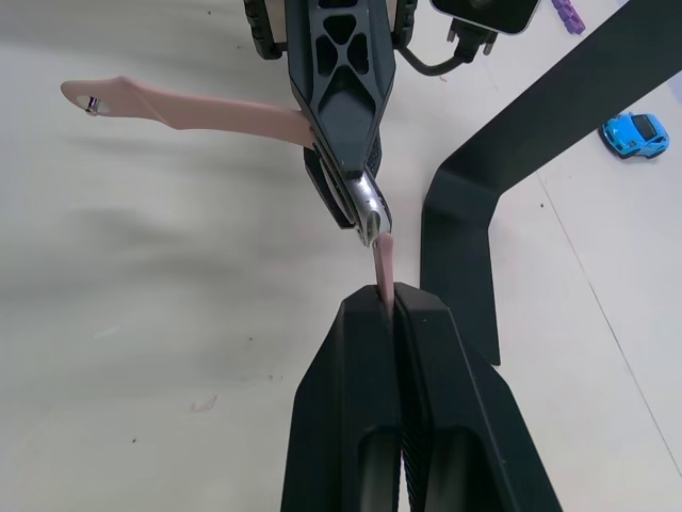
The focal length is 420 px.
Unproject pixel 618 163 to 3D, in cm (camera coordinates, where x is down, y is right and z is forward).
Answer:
(-9.6, 28.0, 42.3)

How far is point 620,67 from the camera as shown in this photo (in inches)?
6.80

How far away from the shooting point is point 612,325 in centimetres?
31.4

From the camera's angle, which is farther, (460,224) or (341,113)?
(460,224)

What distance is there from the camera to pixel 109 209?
185mm

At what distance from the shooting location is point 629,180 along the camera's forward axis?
0.418 meters

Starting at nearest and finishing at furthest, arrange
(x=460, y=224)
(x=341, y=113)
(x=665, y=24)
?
(x=341, y=113) < (x=665, y=24) < (x=460, y=224)

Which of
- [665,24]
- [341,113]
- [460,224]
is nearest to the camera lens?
[341,113]

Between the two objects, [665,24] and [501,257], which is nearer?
[665,24]

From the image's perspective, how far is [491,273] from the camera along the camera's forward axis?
27.0cm

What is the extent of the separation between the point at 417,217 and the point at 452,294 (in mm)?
56

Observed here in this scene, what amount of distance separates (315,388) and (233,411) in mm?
125

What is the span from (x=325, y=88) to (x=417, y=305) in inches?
2.49

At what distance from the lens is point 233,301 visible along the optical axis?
195 millimetres

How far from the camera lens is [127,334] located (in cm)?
17.0

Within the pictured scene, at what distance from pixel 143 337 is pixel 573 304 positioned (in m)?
0.282

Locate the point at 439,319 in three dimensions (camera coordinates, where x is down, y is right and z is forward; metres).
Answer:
(0.011, 0.017, 0.075)

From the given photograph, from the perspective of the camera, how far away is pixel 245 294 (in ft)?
0.651

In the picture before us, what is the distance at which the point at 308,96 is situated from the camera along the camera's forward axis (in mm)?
109

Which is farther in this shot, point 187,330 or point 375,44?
point 187,330

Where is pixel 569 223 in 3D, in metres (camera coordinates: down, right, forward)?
(-0.028, 0.184, 0.339)

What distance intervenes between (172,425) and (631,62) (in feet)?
0.777

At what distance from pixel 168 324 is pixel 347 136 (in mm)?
120
